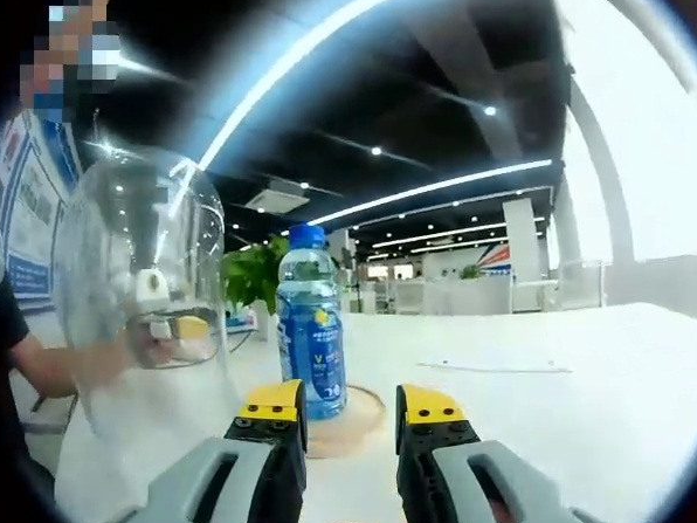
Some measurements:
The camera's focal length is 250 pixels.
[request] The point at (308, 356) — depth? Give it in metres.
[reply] About 0.228 m from the camera.
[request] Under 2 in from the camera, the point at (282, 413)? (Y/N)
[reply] N
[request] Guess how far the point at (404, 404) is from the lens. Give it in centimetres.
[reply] Around 8.8 cm.
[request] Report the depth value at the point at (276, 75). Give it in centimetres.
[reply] I'd estimate 154.6 cm.
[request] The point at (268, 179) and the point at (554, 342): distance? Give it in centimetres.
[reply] approx 397.7 cm
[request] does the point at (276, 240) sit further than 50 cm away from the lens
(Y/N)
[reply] Y
